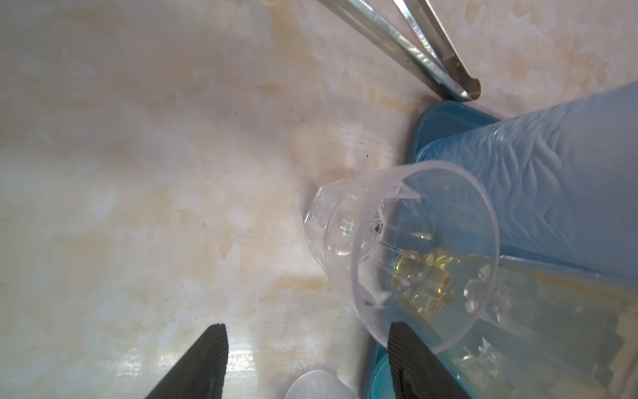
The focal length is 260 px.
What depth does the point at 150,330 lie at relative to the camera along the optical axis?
156 millimetres

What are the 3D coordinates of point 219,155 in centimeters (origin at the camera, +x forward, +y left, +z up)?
(16.3, 6.4, 2.6)

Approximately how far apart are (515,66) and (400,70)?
0.14 m

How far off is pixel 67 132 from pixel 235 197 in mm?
94

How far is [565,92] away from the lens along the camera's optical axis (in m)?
0.29

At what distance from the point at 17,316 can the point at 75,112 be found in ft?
0.35

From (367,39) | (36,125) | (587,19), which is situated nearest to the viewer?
(36,125)

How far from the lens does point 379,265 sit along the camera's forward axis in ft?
0.71

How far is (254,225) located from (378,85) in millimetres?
136

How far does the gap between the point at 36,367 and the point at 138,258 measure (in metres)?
0.07

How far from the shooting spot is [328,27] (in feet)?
0.61

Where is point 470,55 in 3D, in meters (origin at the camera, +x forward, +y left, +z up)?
(0.238, -0.135, 0.120)

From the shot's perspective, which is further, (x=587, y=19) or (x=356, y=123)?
(x=587, y=19)

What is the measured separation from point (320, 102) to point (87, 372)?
0.21m

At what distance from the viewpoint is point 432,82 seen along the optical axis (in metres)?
0.22

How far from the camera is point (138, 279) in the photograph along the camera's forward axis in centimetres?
15.1

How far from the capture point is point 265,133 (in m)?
0.17

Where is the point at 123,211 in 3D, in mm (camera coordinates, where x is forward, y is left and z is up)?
(146, 114, -6)

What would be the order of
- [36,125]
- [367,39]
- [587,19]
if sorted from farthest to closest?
[587,19] > [367,39] > [36,125]

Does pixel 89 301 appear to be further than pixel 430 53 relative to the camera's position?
No

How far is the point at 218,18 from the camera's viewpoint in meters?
0.16

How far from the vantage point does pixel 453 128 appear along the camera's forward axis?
23.0cm

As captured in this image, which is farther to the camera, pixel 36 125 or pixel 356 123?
pixel 356 123
